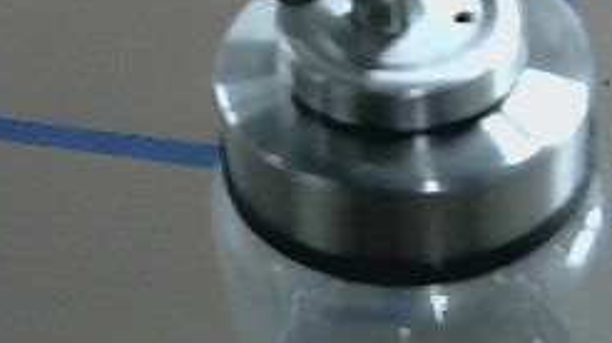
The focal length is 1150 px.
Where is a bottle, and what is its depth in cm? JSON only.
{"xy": [406, 207], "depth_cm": 14.0}
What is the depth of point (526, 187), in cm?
14.5
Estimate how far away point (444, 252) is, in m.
0.14
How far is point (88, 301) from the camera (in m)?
0.33
